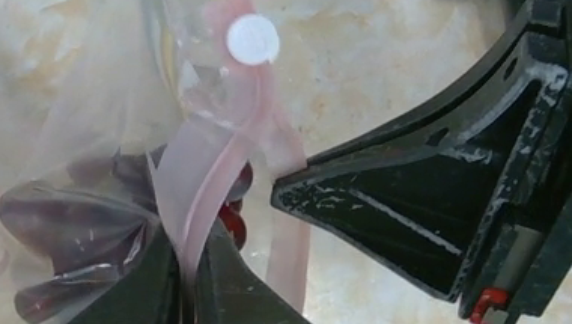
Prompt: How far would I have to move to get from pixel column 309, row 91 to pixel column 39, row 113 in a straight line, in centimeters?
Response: 15.8 cm

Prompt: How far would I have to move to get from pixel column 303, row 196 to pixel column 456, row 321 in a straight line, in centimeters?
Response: 20.7 cm

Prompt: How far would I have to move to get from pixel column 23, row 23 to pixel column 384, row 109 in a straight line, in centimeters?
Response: 22.1 cm

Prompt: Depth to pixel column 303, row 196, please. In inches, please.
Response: 10.5 in

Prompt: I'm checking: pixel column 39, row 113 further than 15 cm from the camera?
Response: Yes

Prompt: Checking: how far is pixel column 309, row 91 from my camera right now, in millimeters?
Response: 396 mm

